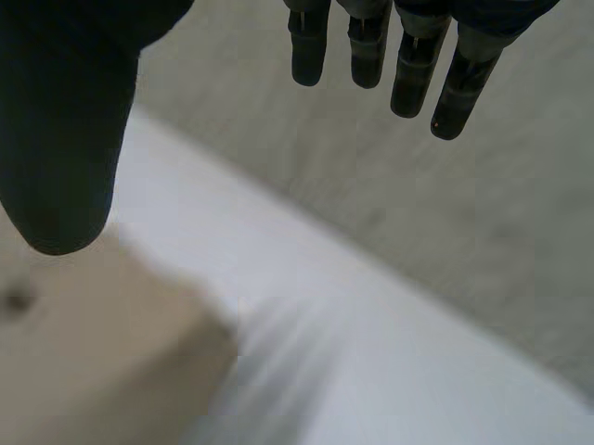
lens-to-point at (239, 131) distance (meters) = 0.73
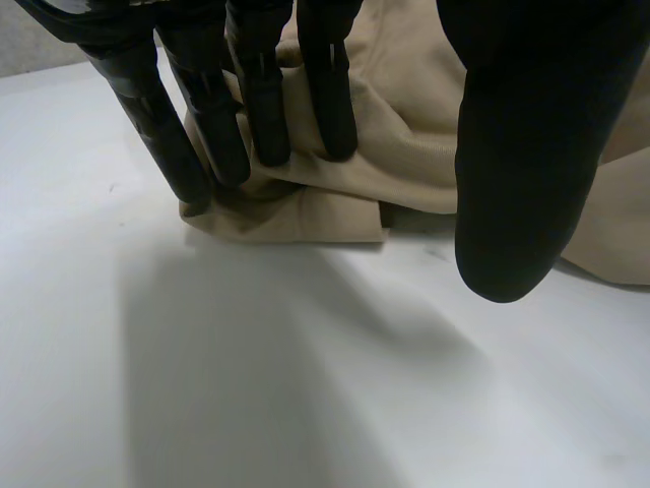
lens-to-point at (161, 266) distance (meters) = 0.26
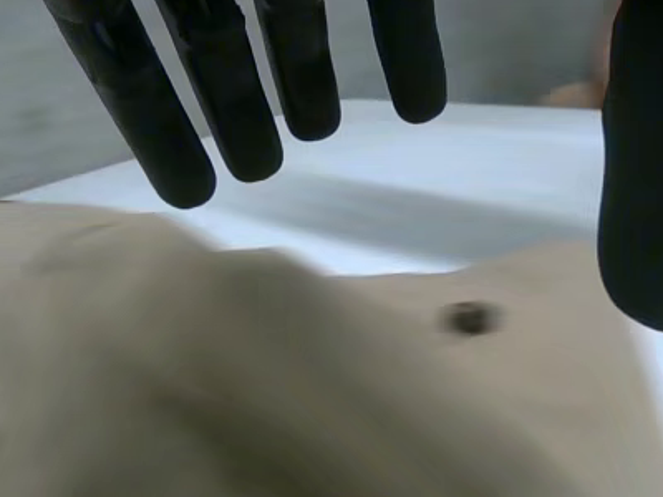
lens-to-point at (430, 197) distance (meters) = 0.51
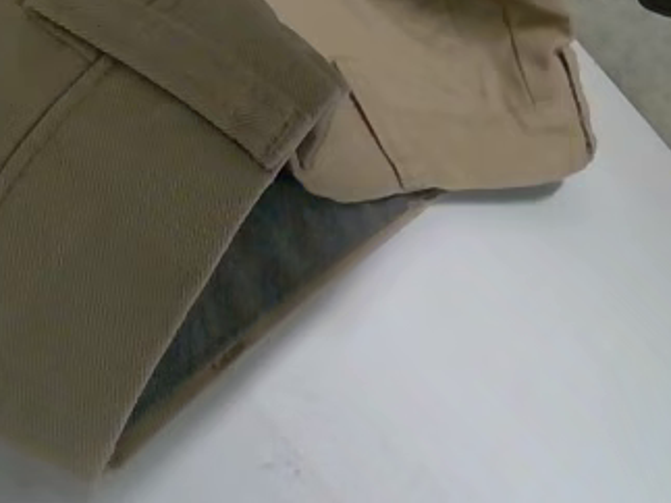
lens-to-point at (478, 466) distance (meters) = 0.24
